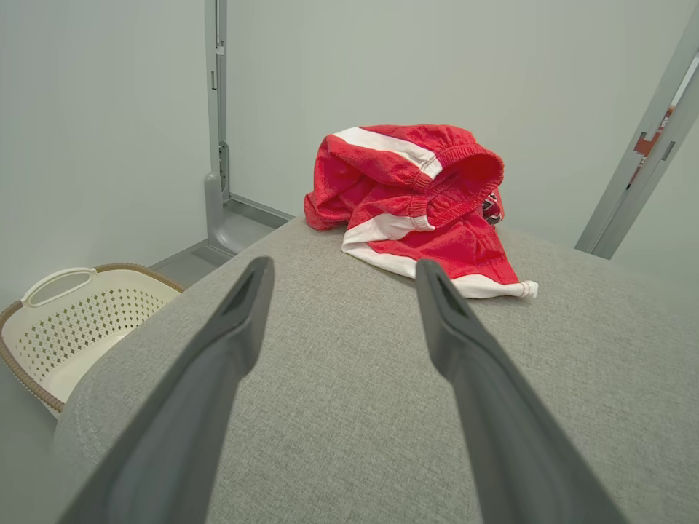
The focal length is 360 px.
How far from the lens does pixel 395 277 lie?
35.3cm

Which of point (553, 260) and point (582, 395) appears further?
point (553, 260)

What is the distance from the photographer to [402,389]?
0.821ft

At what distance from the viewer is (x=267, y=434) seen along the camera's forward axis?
0.713ft

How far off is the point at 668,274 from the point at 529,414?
893mm

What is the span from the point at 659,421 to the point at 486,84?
657 millimetres

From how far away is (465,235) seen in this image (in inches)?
13.88

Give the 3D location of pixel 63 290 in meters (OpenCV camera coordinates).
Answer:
(-0.494, 0.050, 0.582)

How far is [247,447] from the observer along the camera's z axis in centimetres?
21.1

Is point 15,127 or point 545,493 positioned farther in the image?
point 15,127

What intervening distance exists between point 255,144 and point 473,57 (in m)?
0.610

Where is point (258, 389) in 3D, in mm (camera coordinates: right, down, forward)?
(-61, 86, 239)

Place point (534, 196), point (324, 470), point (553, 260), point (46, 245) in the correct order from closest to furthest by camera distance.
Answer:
point (324, 470), point (553, 260), point (46, 245), point (534, 196)

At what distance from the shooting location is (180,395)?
6.2 centimetres

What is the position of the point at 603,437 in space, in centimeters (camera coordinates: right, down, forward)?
(16.7, 11.5, 23.8)

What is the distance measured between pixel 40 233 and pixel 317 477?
58.5 cm

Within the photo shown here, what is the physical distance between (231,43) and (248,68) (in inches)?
3.14

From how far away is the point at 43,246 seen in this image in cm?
52.8

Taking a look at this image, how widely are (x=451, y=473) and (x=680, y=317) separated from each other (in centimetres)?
32.6

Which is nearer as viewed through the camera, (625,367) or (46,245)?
(625,367)

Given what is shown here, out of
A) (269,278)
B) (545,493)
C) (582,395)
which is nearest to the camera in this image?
(545,493)

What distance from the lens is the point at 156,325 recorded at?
0.914 feet

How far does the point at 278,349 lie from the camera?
0.871ft
